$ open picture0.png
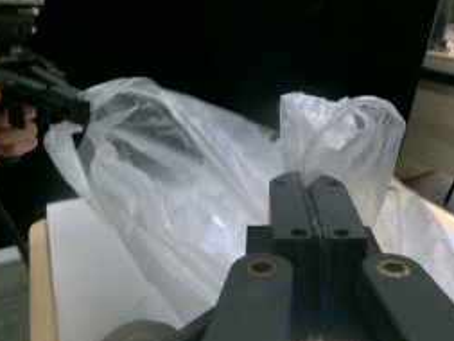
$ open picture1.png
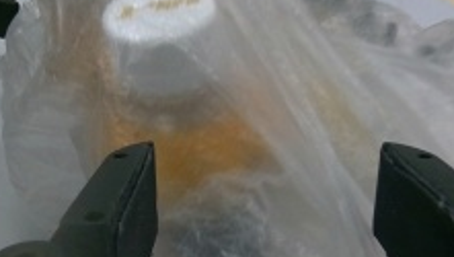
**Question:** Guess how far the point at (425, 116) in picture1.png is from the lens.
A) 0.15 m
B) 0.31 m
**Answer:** B

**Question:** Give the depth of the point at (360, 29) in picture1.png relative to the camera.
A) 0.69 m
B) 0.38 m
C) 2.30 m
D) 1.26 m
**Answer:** B

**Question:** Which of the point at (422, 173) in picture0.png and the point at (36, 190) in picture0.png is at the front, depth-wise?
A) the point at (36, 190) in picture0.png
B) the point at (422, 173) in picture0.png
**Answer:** A

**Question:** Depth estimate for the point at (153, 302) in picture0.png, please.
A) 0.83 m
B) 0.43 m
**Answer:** B

